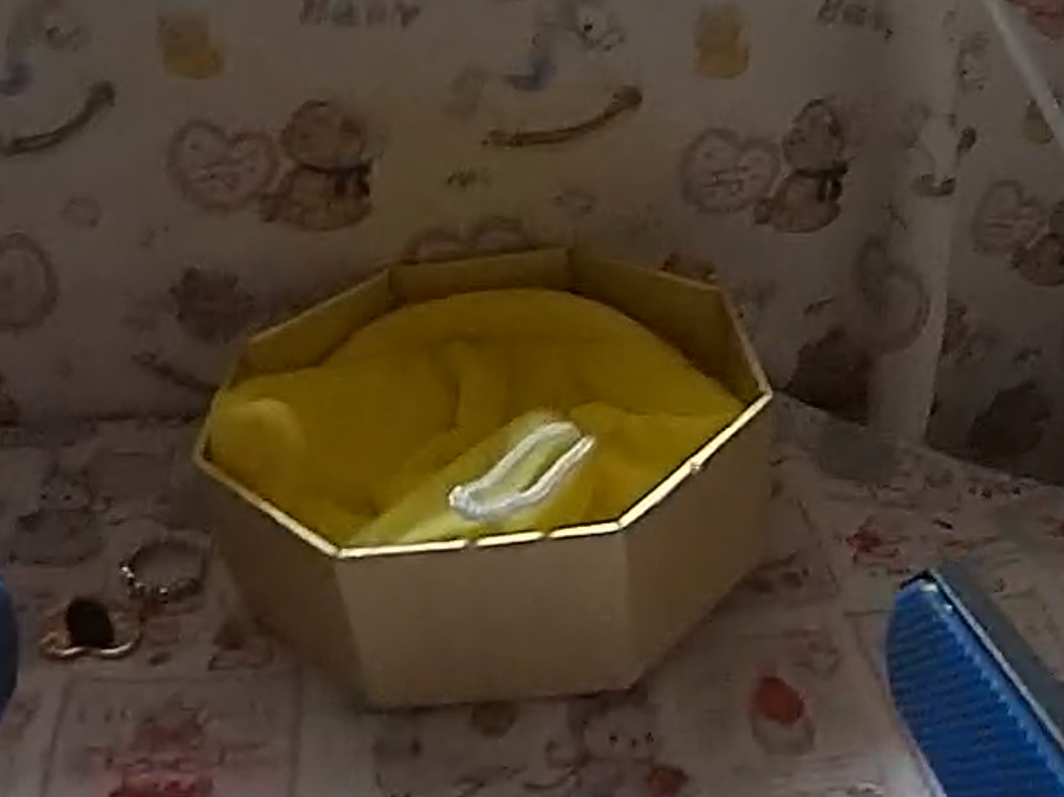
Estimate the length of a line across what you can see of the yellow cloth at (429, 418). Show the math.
True size: about 11.0 cm
Edge pixels: (207, 443), (721, 387)
Size in pixels = sqrt((721 - 207)^2 + (443 - 387)^2) = 517 px
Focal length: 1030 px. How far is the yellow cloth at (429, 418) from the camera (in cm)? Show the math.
Distance = focal length * true size / size in pixels = 1030 * 11.0 / 517 = 21.9 cm
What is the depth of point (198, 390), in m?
0.287
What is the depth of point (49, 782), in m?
0.177
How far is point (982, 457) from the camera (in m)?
0.319
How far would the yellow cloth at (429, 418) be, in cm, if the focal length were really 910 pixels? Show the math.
Distance = focal length * true size / size in pixels = 910 * 11.0 / 517 = 19.4 cm
